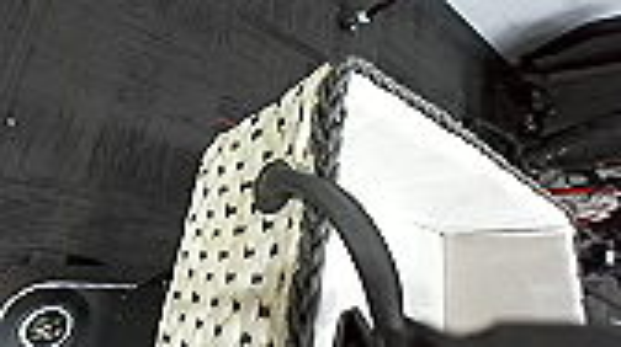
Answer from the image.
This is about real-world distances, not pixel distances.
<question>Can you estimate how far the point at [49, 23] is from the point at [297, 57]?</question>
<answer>26.5 inches</answer>
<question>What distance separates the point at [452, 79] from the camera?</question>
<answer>70.3 inches</answer>
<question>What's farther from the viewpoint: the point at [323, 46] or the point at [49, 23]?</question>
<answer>The point at [323, 46]</answer>
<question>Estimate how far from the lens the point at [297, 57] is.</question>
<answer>44.2 inches</answer>
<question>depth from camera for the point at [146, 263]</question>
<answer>30.1 inches</answer>
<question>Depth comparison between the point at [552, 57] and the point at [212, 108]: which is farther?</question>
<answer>The point at [552, 57]</answer>
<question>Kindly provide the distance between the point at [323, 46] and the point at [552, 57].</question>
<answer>43.9 inches</answer>
